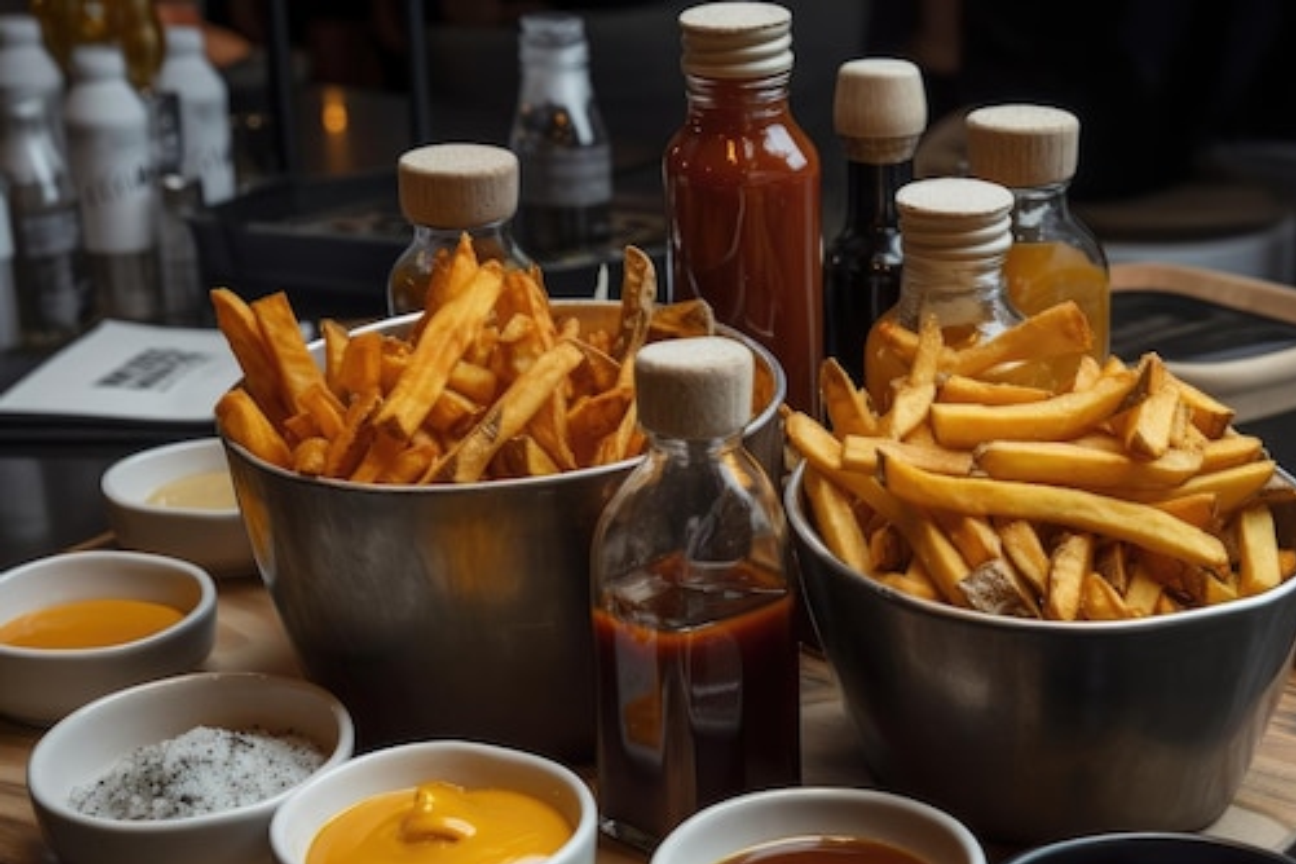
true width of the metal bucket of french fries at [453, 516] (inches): 5.8
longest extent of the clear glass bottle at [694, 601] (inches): 4.8
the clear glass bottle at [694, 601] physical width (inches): 2.0
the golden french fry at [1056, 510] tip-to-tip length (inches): 3.5
